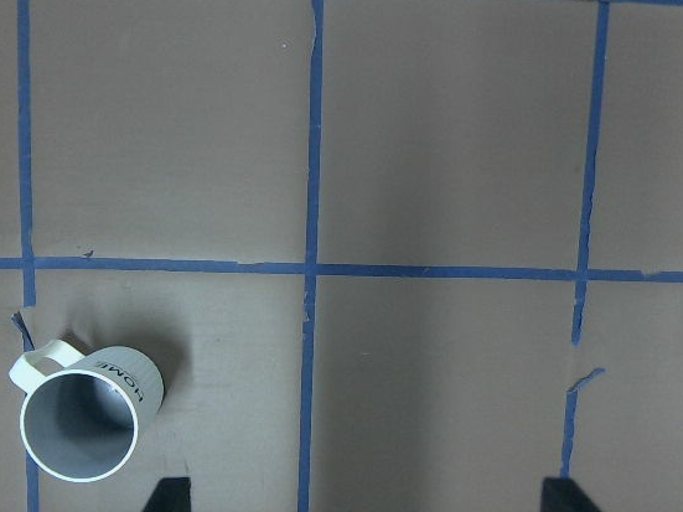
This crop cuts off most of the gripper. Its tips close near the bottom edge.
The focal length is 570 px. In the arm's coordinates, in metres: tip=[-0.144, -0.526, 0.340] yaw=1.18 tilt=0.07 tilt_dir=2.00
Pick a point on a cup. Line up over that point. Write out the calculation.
Cup: at (86, 410)
Where the gripper would land: (315, 327)
Gap right in the image ≈ -0.203 m
Gap up in the image ≈ -0.067 m
Image right, in the arm's axes = (cos(yaw), sin(yaw)) = (cos(1.18), sin(1.18)) = (0.381, 0.925)
Image up, in the arm's axes = (-sin(yaw), cos(yaw)) = (-0.925, 0.381)
Move = gap right × image right + gap up × image up = -0.203 × (0.381, 0.925) + (-0.067) × (-0.925, 0.381) = (-0.015, -0.213) m
Target = tip + move = (-0.144, -0.526) + (-0.015, -0.213) = (-0.159, -0.739) m
Distance to move = √((-0.015)² + (-0.213)²) = 0.214 m
Lined up before the move (within 0.02 m)? 0.214 ≥ 0.02, so no
